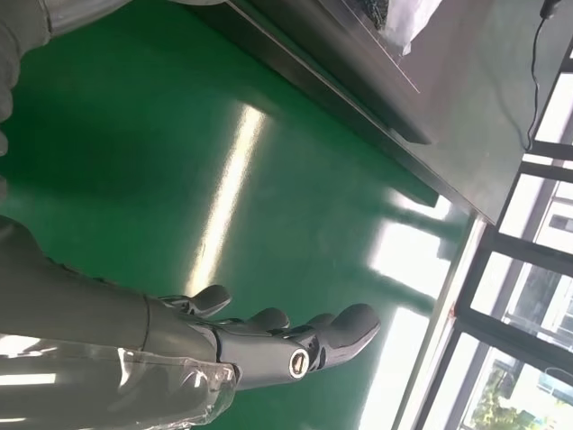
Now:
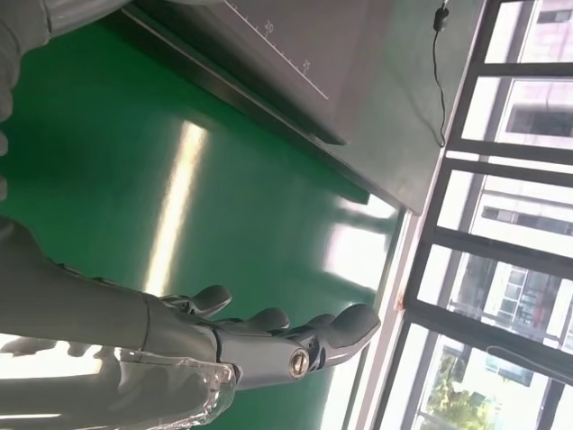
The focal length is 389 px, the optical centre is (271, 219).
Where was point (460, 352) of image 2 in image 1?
[511, 366]
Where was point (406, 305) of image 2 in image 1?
[458, 313]
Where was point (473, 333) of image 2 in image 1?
[528, 348]
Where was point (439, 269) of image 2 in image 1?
[496, 279]
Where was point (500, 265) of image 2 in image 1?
[564, 279]
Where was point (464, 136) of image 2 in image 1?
[538, 138]
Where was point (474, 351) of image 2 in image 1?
[526, 367]
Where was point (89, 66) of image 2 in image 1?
[167, 47]
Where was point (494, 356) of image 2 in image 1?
[551, 376]
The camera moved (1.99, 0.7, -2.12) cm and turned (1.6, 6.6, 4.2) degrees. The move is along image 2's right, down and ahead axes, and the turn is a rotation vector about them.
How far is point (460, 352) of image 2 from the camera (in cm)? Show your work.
Match in image 1: (511, 366)
Lens distortion: small
Corrected for the turn = (511, 366) rotated by (-1.6, -6.6, -4.2) degrees = (465, 353)
Parallax in x = 465 - 460 = 5 px, too small to triangulate
Estimated depth ~ 214.0 cm
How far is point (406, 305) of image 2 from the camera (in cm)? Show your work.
Match in image 1: (458, 313)
Lens distortion: small
Corrected for the turn = (458, 313) rotated by (-1.6, -6.6, -4.2) degrees = (413, 308)
Parallax in x = 413 - 406 = 7 px, too small to triangulate
Estimated depth ~ 230.8 cm
